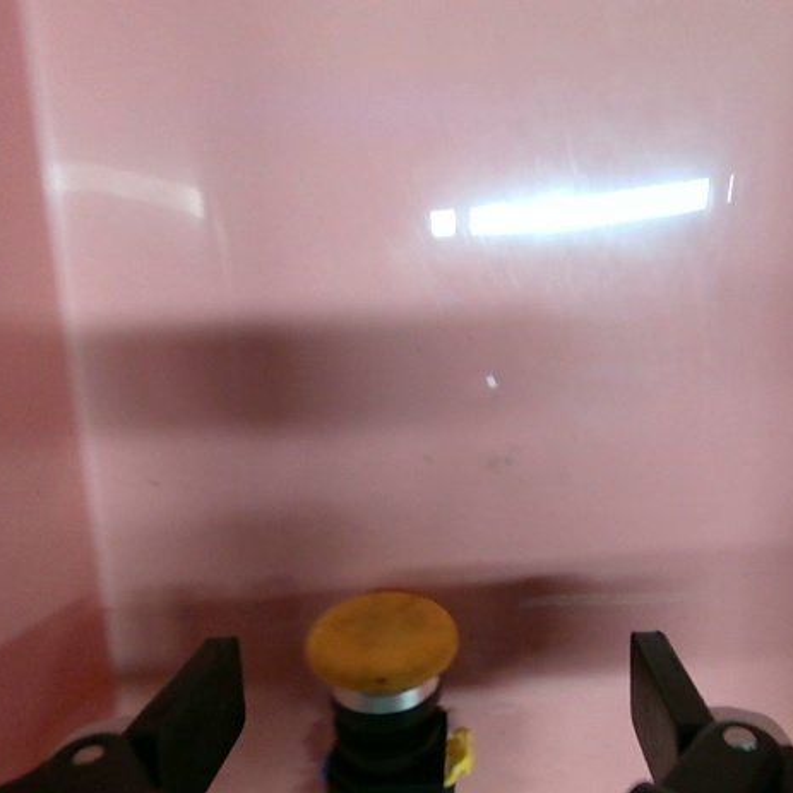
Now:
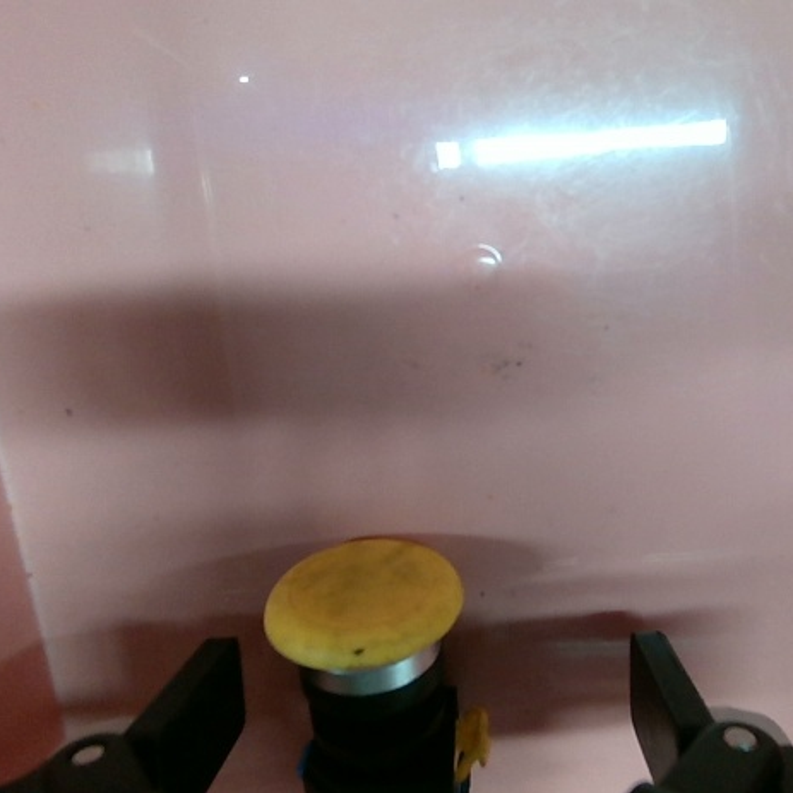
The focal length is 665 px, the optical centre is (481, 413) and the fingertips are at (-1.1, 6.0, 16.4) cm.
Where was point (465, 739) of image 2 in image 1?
[454, 753]
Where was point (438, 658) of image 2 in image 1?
[438, 686]
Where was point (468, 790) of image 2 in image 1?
[454, 792]
